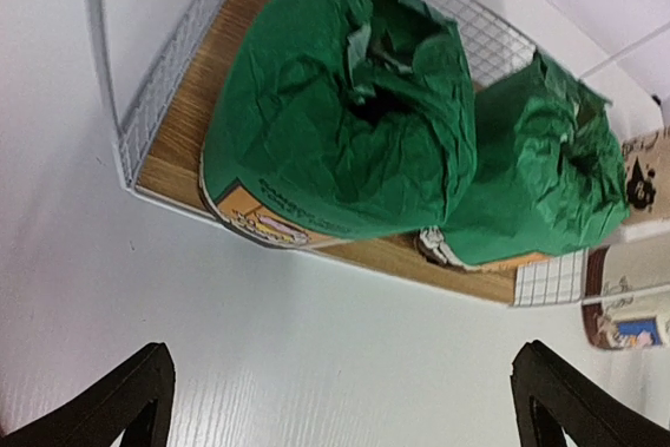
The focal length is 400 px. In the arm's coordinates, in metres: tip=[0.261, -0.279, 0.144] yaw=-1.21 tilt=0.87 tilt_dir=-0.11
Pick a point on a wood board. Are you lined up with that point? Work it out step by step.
Wood board: pixel (169, 177)
Spot straight below the gripper: (227, 323)
Offset right in the picture ≈ -0.040 m
Offset up in the picture ≈ 0.081 m
Picture right, in the arm's axes = (cos(yaw), sin(yaw)) = (cos(-1.21), sin(-1.21)) = (0.353, -0.936)
Picture up, in the arm's axes = (-sin(yaw), cos(yaw)) = (0.936, 0.353)
Move = offset right × picture right + offset up × picture up = -0.040 × (0.353, -0.936) + 0.081 × (0.936, 0.353) = (0.062, 0.066) m
Goal = tip + move = (0.261, -0.279) + (0.062, 0.066) = (0.323, -0.213) m
Length of the move = √(0.062² + 0.066²) = 0.091 m
Lined up (within 0.02 m)? 0.091 ≥ 0.02, so no
